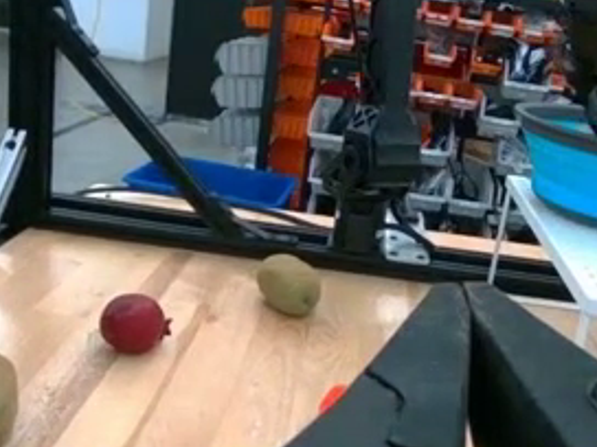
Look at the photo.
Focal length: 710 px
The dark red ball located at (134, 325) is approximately 5 centimeters in width.
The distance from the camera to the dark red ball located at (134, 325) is 54 centimeters.
